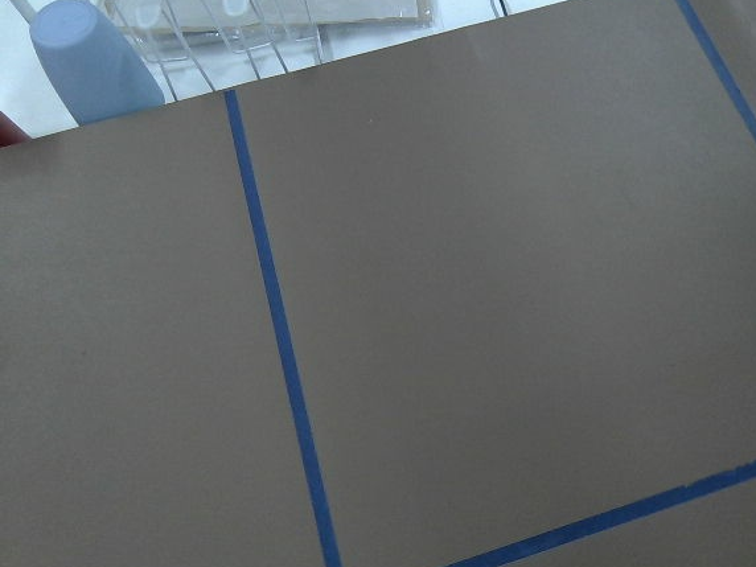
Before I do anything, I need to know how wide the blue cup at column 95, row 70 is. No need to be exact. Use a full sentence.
In reality, the blue cup at column 95, row 70 is 7 centimeters wide.
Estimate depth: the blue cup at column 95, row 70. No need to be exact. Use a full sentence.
Measured from the camera, the blue cup at column 95, row 70 is 48 centimeters away.
